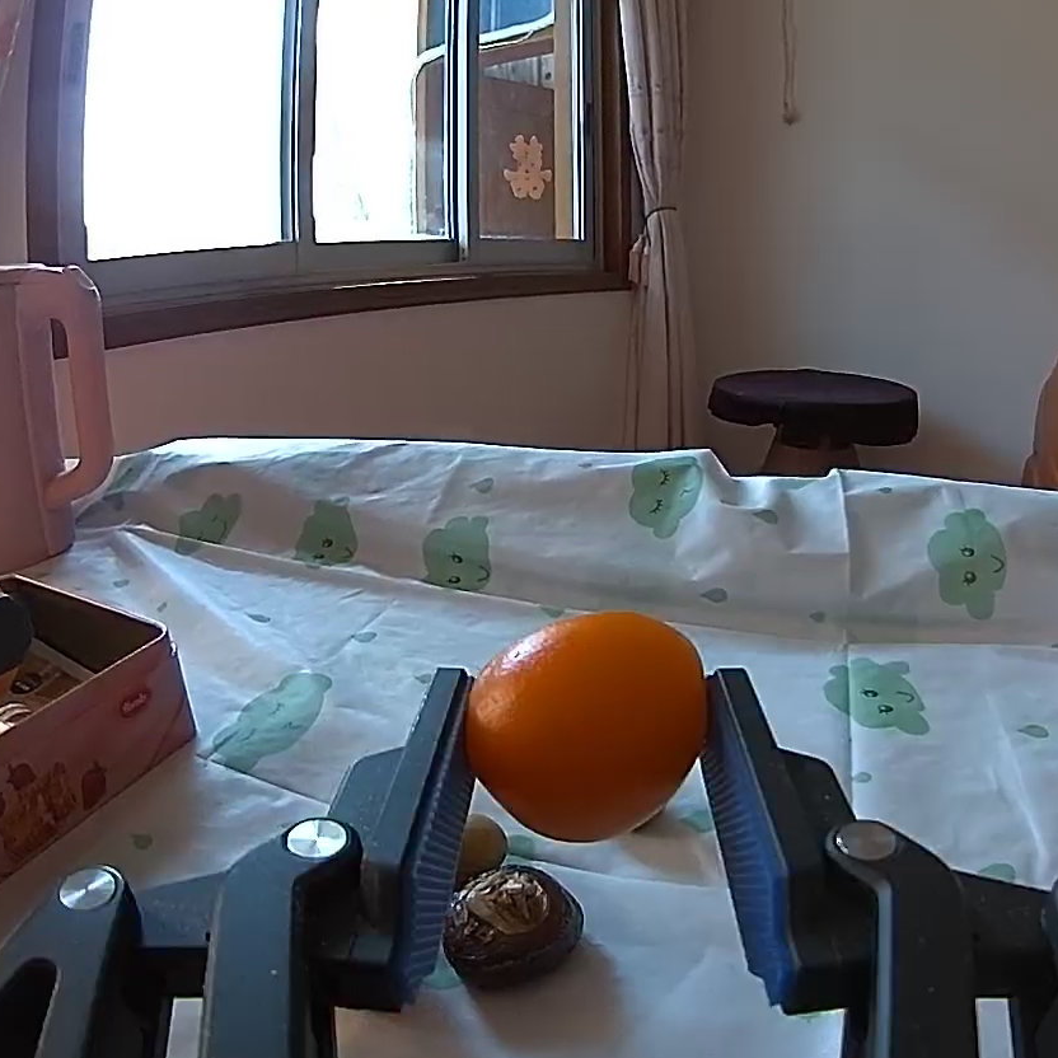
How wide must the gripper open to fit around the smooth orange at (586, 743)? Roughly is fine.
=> Best guess: 4cm.
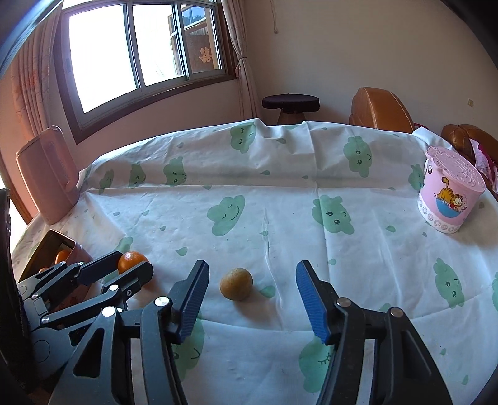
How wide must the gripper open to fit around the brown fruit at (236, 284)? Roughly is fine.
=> Best guess: 3cm.
